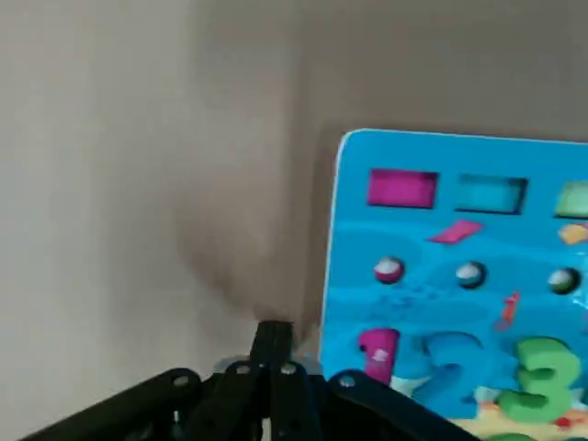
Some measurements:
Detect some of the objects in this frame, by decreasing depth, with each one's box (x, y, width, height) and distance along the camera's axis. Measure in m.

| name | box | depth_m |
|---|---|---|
| magenta number one | [359, 328, 41, 57] | 0.154 |
| green number three | [497, 337, 84, 86] | 0.150 |
| blue number two | [413, 333, 78, 86] | 0.148 |
| blue puzzle board | [321, 130, 267, 290] | 0.138 |

